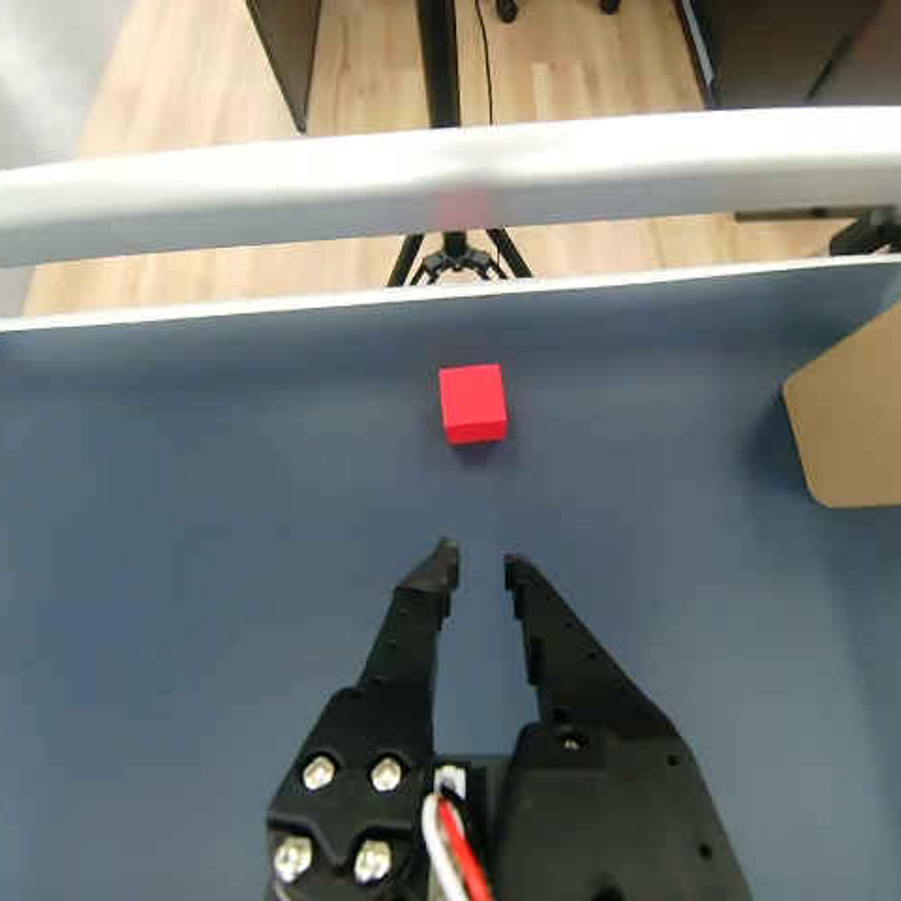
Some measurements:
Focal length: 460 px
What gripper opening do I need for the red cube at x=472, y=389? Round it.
about 3 centimetres
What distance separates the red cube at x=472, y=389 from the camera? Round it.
about 23 centimetres
